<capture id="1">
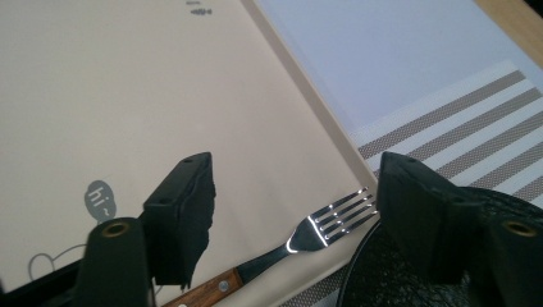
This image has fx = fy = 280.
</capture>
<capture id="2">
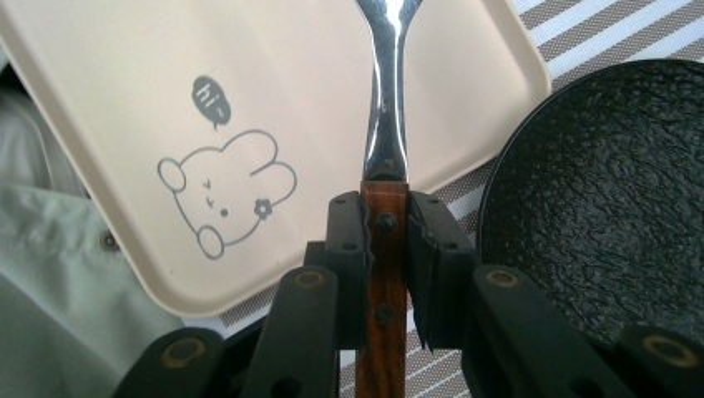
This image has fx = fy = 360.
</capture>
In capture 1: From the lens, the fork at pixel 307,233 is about 8 inches away.
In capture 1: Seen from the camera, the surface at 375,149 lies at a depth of 9 inches.
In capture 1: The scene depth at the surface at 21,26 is 10 inches.
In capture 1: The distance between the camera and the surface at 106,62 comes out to 9 inches.
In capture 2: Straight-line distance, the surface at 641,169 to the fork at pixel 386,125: 8 inches.
